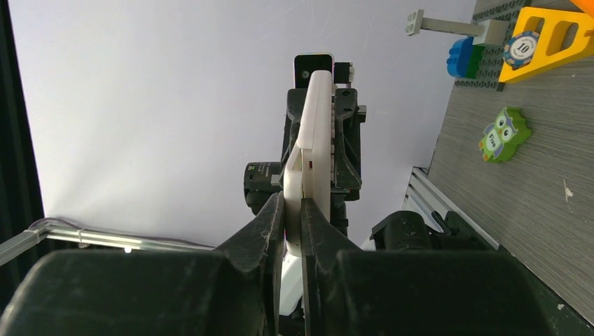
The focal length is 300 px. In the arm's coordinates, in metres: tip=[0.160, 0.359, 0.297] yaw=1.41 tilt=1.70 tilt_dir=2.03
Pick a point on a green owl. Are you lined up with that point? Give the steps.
Green owl: pixel (506, 133)
Where the gripper would land if lowered vertically: right of the picture
Gap right in the picture: about 0.125 m (measured parallel to the ground, though from here the point appears left of the landing spot)
Gap up in the picture: about 0.235 m
Picture right, in the arm's axes = (cos(yaw), sin(yaw)) = (cos(1.41), sin(1.41)) = (0.160, 0.987)
Picture up, in the arm's axes = (-sin(yaw), cos(yaw)) = (-0.987, 0.160)
Move = gap right * picture right + gap up * picture up = 0.125 * (0.160, 0.987) + 0.235 * (-0.987, 0.160) = (-0.212, 0.161) m
New position = tip + move = (0.160, 0.359) + (-0.212, 0.161) = (-0.052, 0.520) m
Length of the move = sqrt((-0.212)^2 + 0.161^2) = 0.266 m
Lined up (within 0.02 m)? 0.266 >= 0.02, so no
